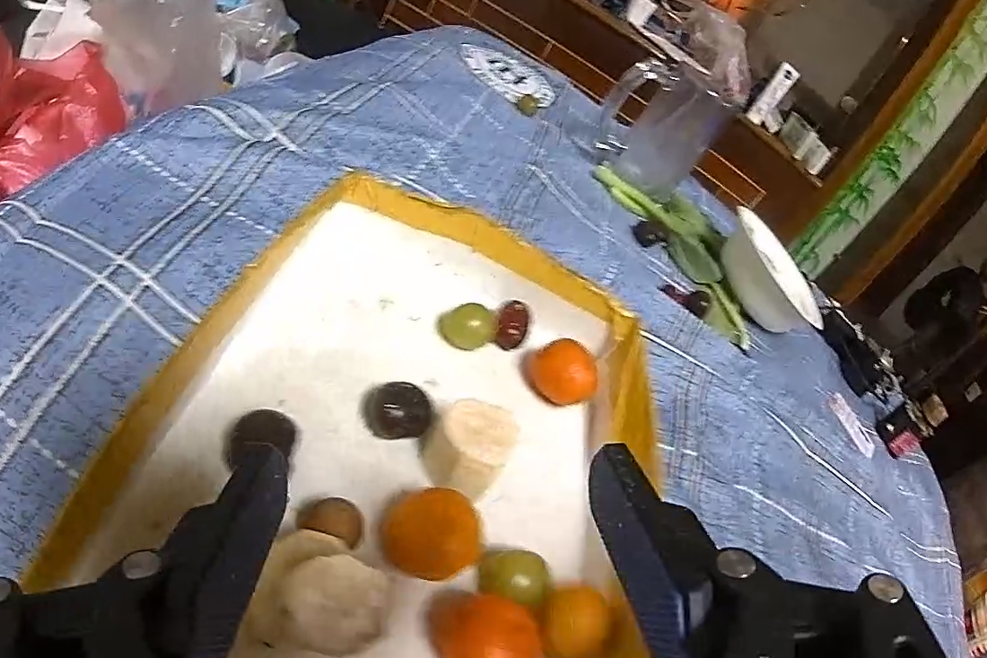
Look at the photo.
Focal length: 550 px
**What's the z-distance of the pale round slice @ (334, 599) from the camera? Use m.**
I'd estimate 0.132 metres.

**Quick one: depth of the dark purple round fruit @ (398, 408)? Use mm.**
Around 220 millimetres.

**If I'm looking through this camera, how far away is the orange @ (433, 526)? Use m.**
The camera is 0.182 metres from the orange @ (433, 526).

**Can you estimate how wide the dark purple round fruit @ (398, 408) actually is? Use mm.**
roughly 28 millimetres

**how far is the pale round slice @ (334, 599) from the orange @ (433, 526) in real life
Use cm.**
They're about 5.6 centimetres apart.

